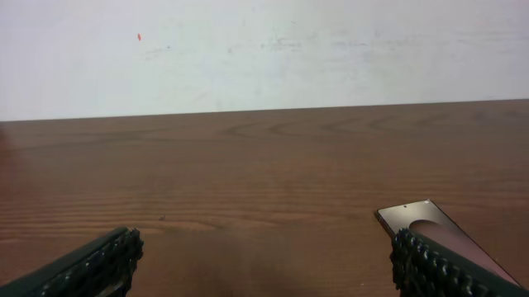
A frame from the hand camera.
The range from the camera to the phone seen at (419,215) is 32.7 cm.
In this image, the phone seen at (419,215) sits on the gripper's right.
